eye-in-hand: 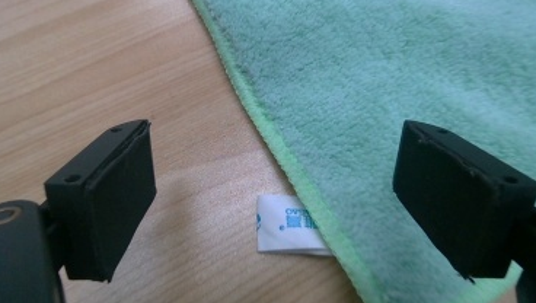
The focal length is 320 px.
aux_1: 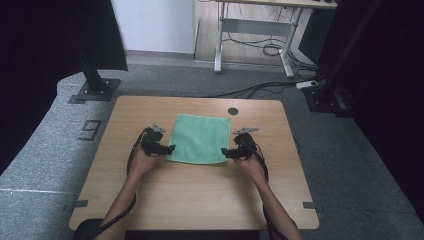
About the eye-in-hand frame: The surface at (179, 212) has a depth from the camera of 11.6 centimetres.
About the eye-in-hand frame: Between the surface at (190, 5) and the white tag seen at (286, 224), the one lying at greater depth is the surface at (190, 5).
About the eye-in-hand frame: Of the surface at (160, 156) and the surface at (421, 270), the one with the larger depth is the surface at (160, 156).
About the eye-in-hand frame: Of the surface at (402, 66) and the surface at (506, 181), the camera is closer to the surface at (506, 181).
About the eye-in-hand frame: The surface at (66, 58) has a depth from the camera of 14.0 centimetres.
